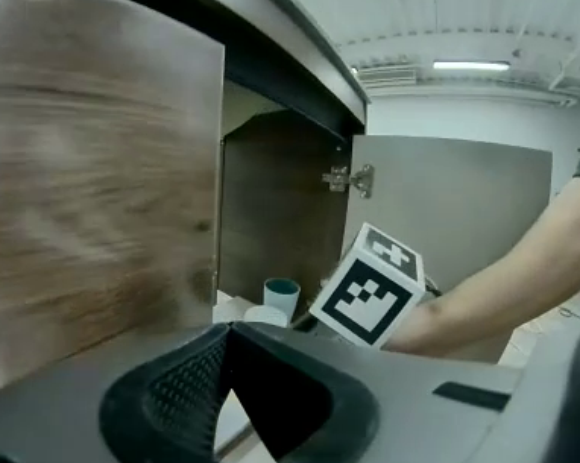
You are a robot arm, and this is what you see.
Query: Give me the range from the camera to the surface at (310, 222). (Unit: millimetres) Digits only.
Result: 527
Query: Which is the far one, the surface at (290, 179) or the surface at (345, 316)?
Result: surface at (290, 179)
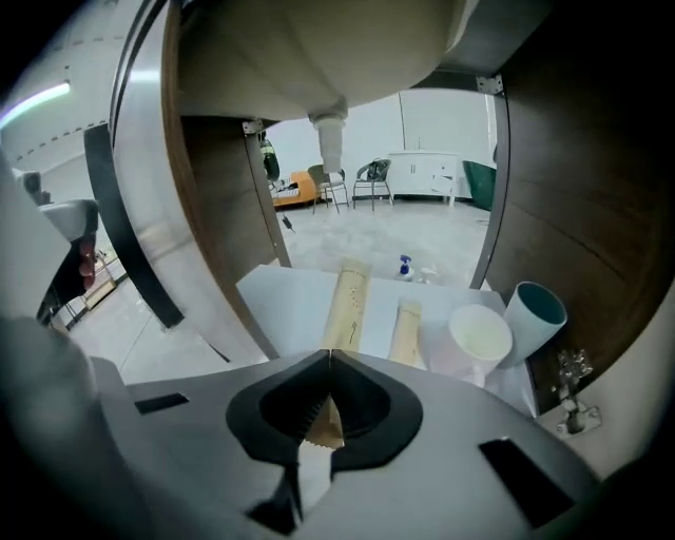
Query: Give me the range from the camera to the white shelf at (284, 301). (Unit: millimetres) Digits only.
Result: 359
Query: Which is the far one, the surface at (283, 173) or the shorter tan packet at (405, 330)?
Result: surface at (283, 173)
